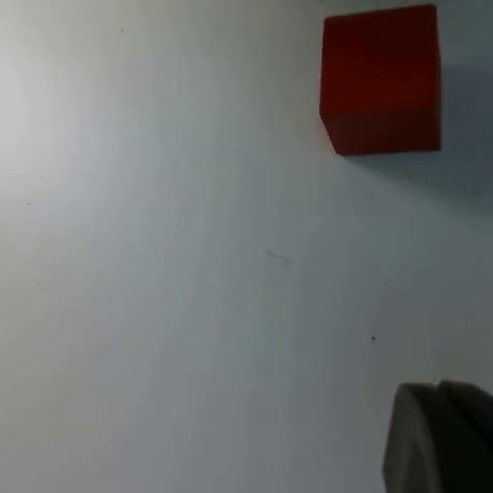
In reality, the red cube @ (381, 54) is 50 millimetres wide.
